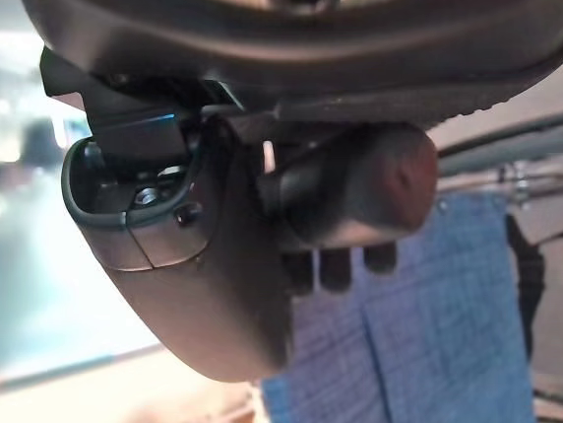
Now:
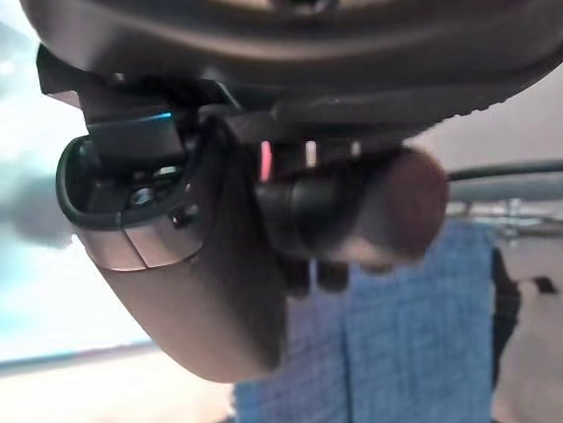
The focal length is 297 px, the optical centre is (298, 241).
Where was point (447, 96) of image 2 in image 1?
on the gripper
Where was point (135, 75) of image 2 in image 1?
on the gripper
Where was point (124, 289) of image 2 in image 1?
on the gripper
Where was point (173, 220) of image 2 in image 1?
on the gripper
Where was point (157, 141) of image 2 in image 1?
on the gripper
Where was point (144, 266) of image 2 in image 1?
on the gripper
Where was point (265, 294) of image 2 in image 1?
on the gripper
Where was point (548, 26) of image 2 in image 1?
on the gripper
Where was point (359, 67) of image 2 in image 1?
on the gripper
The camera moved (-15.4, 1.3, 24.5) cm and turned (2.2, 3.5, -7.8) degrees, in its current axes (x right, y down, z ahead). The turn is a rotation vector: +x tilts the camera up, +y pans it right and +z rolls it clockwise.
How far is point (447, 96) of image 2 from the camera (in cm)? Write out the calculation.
Same point in image 1: it moves with the camera, so can't triangulate
Estimated depth ≈ 5.6 cm
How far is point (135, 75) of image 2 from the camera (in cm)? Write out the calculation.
Same point in image 1: it moves with the camera, so can't triangulate
Estimated depth ≈ 5.6 cm
